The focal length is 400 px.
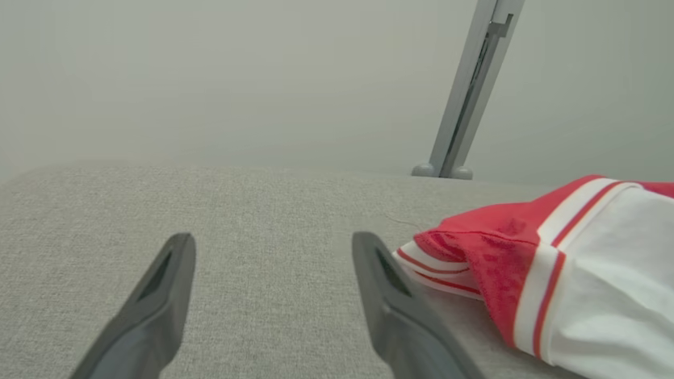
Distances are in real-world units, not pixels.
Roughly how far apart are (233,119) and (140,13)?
8.77 inches

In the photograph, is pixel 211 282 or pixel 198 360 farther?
pixel 211 282

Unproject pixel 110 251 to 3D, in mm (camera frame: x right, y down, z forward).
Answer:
(-155, 43, 252)

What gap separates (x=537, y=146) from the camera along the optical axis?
2.561 ft

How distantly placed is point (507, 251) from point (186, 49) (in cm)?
60.6

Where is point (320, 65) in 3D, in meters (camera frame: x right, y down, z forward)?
(-0.029, -0.206, 0.676)

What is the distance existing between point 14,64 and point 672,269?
87.2 centimetres

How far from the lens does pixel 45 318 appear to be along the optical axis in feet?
0.647

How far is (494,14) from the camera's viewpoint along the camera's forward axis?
0.670m

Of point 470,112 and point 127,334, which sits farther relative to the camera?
point 470,112

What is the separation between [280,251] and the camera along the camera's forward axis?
276mm

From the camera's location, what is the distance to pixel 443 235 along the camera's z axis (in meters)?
0.222

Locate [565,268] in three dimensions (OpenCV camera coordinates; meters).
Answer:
(0.107, 0.038, 0.197)

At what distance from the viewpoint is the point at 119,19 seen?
23.96 inches

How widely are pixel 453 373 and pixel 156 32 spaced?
27.55 inches

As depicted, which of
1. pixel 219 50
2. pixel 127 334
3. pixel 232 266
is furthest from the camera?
pixel 219 50

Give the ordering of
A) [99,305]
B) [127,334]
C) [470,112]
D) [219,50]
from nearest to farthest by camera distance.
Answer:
[127,334] < [99,305] < [219,50] < [470,112]

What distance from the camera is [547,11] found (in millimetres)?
667

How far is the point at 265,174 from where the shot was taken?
40.1 cm

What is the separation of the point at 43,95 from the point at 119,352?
0.786 meters

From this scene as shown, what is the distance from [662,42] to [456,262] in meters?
0.710

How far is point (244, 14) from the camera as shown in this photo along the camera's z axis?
626 millimetres
